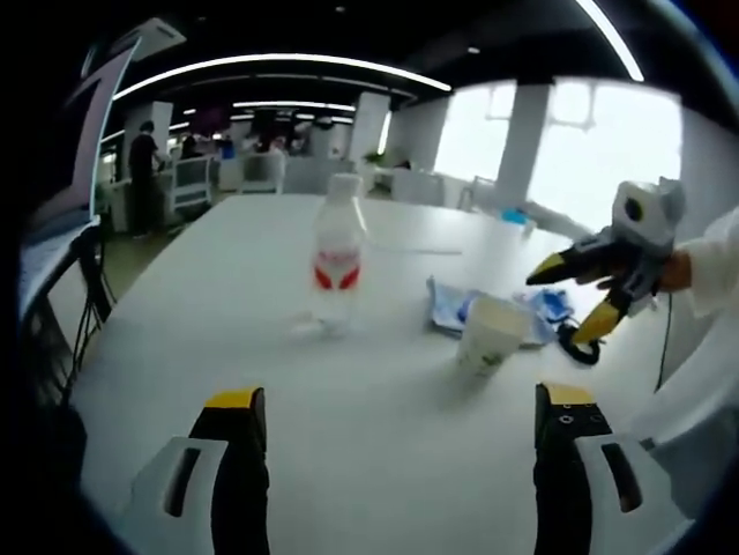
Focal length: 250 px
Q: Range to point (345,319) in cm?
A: 28 centimetres.
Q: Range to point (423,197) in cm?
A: 172 centimetres.
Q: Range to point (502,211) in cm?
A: 199 centimetres.
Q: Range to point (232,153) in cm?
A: 327 centimetres.
